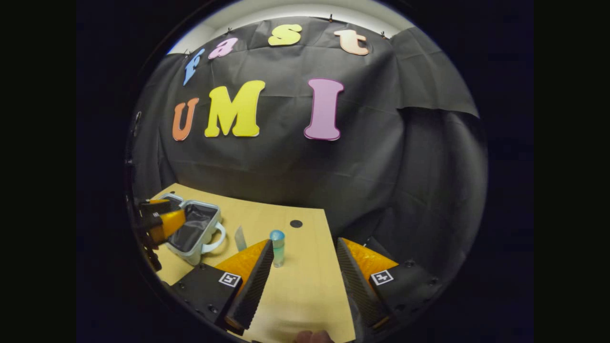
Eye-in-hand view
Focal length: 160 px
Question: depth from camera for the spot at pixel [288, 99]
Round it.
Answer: 25 inches.

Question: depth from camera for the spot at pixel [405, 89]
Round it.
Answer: 23 inches.

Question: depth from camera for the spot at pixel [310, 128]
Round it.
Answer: 27 inches.

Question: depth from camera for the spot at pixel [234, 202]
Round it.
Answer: 32 inches.

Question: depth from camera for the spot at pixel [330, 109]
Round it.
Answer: 26 inches.

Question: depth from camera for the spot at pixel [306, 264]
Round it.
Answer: 18 inches.

